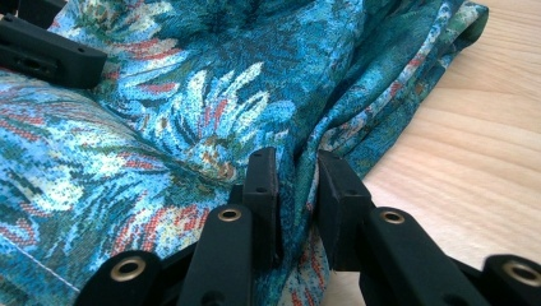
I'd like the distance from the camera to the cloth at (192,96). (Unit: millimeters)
Approx. 120 mm

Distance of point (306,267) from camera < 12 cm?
Yes

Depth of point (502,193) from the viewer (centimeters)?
Approx. 11.3 cm

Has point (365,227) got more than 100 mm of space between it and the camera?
No

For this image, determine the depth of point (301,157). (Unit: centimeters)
Approx. 9.3 cm

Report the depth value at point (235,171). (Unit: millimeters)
Approx. 96 mm

